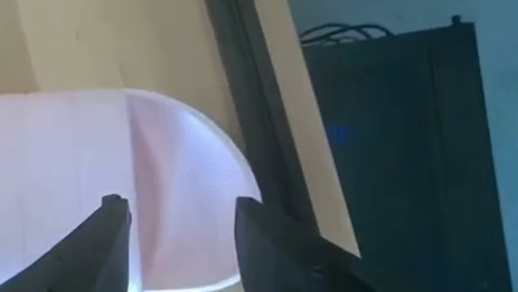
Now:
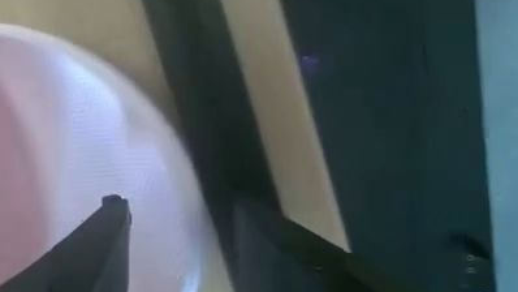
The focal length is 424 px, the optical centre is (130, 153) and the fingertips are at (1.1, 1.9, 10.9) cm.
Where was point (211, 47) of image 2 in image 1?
[272, 115]
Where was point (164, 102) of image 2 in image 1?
[242, 150]
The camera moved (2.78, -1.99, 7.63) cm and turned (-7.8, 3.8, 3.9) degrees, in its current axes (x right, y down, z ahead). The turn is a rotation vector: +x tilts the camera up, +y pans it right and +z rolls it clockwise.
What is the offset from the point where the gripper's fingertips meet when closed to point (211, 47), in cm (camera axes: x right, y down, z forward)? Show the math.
In image 1: (272, 115)
Lens distortion: small
With the camera's turn undone = (272, 115) rotated by (7.8, -3.8, -3.9) degrees = (239, 48)
Shift in x = 239 - 211 = 28 px
Pixels from centre = 239 - 130 = 109 px
Depth = (focal length * move right - pixels from centre * move ahead) / shift = (424 * 2.78 - 109 * 7.63) / 28 = (1178.72 - 831.67) / 28 = 347.05 / 28 = 12.4 cm
Right of the camera = (x - centre x) * depth / focal length = (211 - 130) * 12.4 / 424 = 2.4 cm
Down from the camera = (y - centre y) * depth / focal length = (47 - 153) * 12.4 / 424 = -3.1 cm
From the fingertips = (right, down, depth) - fingertips = (2.4, -3.1, 12.4) - (1.1, 1.9, 10.9) = (1.3, -5.0, 1.5) cm
Between the fingers? no
